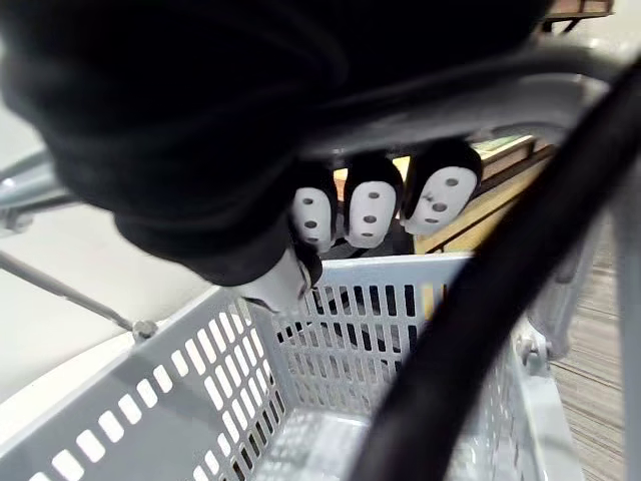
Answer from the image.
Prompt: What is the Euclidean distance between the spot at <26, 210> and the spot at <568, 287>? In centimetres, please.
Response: About 25.2 cm apart.

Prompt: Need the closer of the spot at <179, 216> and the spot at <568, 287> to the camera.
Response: The spot at <179, 216> is nearer the lens.

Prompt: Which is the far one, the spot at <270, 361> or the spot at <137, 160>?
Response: My answer is the spot at <270, 361>.

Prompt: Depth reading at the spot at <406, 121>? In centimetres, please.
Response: It's roughly 6.2 cm from the lens.

